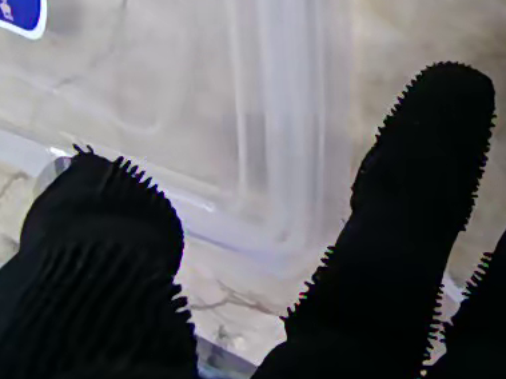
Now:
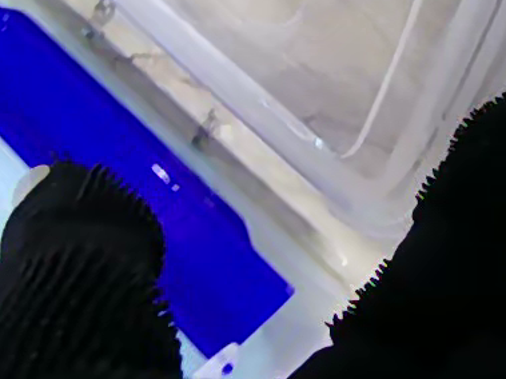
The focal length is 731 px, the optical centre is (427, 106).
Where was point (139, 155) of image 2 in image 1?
out of view
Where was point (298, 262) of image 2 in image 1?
out of view
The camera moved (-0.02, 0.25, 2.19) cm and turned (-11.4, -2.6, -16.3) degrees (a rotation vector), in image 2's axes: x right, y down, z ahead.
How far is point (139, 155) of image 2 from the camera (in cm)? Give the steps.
In image 1: out of view, so can't triangulate
Depth ≈ 20.5 cm
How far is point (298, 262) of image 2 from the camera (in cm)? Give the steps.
In image 1: out of view, so can't triangulate
Depth ≈ 22.5 cm
